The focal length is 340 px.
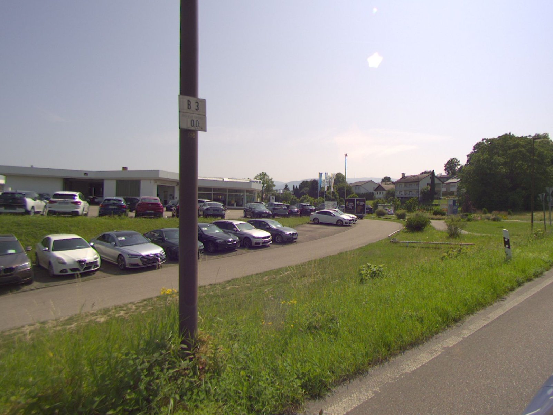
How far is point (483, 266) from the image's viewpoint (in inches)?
309

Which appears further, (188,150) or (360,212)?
(360,212)

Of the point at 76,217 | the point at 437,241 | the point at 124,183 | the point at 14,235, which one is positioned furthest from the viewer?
the point at 124,183

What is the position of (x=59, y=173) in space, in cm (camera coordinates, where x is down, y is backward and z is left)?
(-497, -5329, 3287)

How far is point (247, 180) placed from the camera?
69.2 m

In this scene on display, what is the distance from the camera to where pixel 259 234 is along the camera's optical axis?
21.3m

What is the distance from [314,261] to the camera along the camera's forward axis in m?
16.4

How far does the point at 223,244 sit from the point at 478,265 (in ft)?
45.8

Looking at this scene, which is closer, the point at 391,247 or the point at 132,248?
the point at 132,248

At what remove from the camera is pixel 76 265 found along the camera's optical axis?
14.4 metres

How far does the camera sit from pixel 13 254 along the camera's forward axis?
1345 cm

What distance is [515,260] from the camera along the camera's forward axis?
316 inches

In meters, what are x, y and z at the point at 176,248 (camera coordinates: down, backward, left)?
(2.00, -17.55, 5.05)

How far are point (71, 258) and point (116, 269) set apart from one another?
187 cm

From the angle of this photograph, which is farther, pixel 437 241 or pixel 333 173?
pixel 333 173

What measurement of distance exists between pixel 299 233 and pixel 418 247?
33.2 ft

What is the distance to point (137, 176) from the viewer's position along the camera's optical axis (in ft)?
169

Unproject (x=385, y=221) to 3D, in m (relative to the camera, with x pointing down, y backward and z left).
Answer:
(1.55, -37.83, -12.17)

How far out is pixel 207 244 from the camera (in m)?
20.1

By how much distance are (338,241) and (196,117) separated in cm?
2140

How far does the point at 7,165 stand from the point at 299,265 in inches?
2125

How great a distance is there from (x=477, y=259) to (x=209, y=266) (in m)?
11.2

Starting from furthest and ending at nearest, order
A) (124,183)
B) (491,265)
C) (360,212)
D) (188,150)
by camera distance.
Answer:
(124,183), (360,212), (491,265), (188,150)
